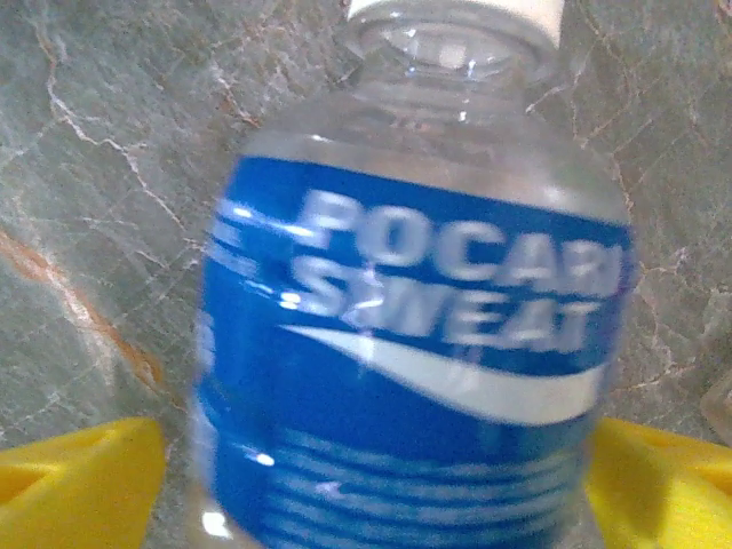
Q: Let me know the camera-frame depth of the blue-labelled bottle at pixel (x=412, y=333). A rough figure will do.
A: around 59 mm
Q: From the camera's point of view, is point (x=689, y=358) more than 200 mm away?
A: no
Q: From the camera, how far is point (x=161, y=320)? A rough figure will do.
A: around 102 mm
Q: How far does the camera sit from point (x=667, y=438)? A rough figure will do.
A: around 80 mm
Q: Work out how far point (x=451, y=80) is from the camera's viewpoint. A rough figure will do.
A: around 97 mm
